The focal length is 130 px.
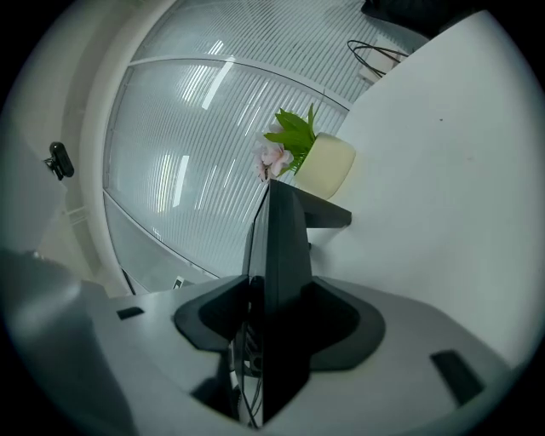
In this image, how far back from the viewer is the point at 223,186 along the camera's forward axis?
532 mm

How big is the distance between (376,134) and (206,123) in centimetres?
60.0

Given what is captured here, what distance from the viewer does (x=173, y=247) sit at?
67.5 centimetres

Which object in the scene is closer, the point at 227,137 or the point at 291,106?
the point at 291,106

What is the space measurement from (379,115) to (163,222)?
0.99 meters

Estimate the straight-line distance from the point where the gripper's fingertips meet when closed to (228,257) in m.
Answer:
0.63

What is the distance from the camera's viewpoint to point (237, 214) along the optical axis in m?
0.57

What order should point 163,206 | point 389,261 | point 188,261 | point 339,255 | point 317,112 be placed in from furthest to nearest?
1. point 188,261
2. point 163,206
3. point 317,112
4. point 339,255
5. point 389,261

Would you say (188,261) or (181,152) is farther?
(188,261)

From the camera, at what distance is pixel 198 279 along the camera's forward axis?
75.3cm

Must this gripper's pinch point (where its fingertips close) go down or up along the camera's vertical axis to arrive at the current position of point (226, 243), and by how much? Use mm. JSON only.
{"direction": "down", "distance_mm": 97}

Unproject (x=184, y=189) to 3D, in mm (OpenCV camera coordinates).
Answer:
(-444, -123, 546)

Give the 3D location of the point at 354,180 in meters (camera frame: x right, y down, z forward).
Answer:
(0.117, -0.050, 0.170)

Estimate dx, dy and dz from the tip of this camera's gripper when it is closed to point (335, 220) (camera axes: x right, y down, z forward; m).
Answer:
(0.074, -0.047, 0.028)

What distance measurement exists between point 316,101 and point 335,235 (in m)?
0.52

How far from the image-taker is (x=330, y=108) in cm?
39.2

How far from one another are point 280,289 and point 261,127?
53.9 centimetres

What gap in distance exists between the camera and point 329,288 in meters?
0.08

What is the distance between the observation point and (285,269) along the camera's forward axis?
90 millimetres

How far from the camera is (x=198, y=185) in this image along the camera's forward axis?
53.6 cm

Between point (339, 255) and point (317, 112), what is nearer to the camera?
point (339, 255)

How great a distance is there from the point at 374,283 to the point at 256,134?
0.30m

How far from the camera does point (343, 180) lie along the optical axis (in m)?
0.20

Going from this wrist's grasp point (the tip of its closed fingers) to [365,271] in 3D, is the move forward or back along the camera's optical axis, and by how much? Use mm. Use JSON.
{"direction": "back", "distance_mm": 19}

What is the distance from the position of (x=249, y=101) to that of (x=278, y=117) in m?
0.38

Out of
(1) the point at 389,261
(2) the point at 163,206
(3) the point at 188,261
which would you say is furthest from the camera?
(3) the point at 188,261

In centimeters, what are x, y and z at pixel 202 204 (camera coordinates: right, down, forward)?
(-35.0, -4.8, 56.7)
